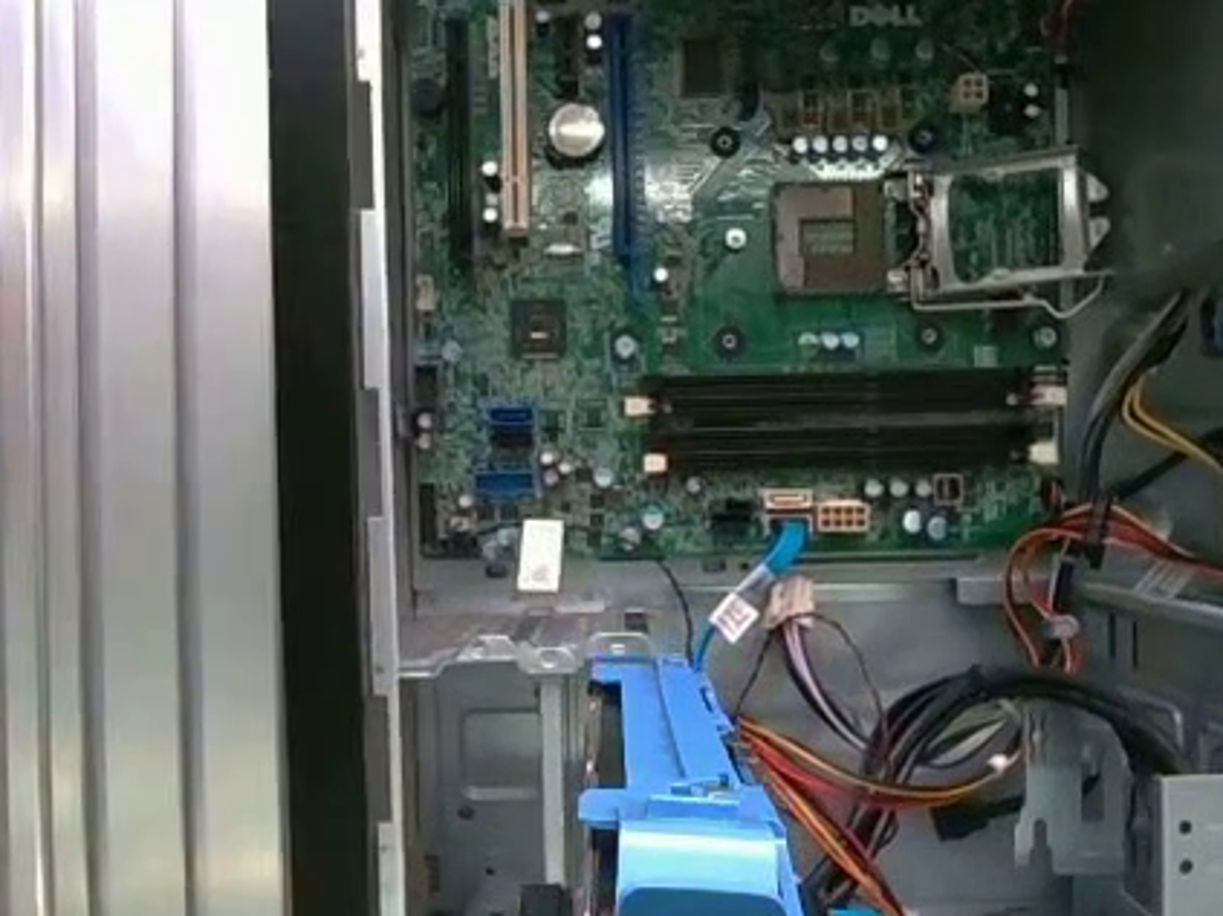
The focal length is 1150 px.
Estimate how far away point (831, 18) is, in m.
0.427
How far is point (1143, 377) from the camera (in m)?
0.410
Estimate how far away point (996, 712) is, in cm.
42.0
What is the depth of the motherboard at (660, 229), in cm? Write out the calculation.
Actual size ≈ 24.8 cm
Edges: (412, 229), (1094, 229)
Apparent size = 1094 - 412 = 682 px
Depth = focal length · actual size / apparent size = 1150 · 24.8 / 682 = 41.8 cm
